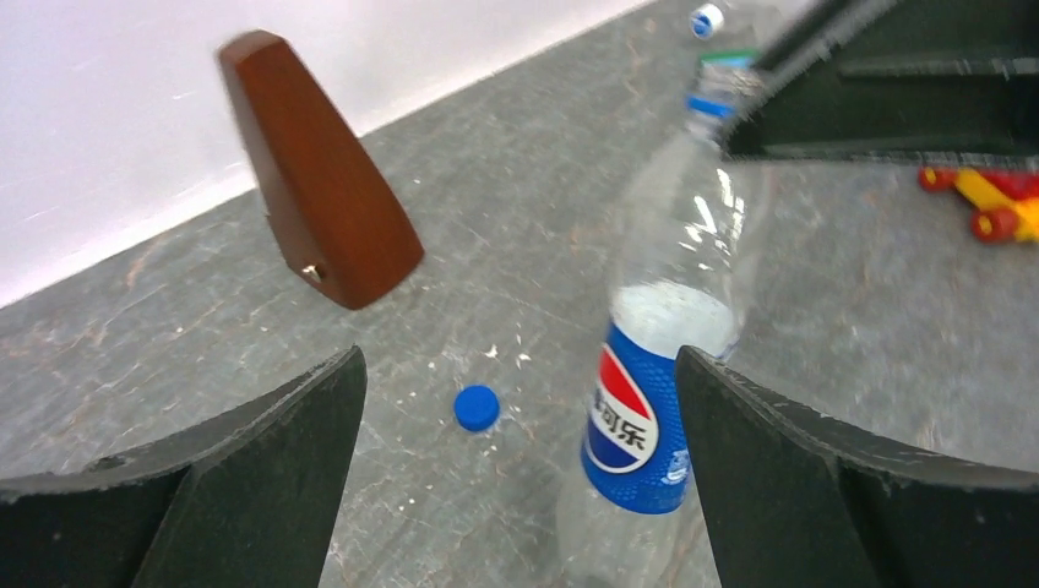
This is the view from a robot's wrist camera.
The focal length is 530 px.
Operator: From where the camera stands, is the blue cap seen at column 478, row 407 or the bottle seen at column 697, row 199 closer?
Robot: bottle
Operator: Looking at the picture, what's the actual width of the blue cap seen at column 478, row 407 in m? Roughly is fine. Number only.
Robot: 0.03
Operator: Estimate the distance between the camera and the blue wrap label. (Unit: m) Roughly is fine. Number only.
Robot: 0.21
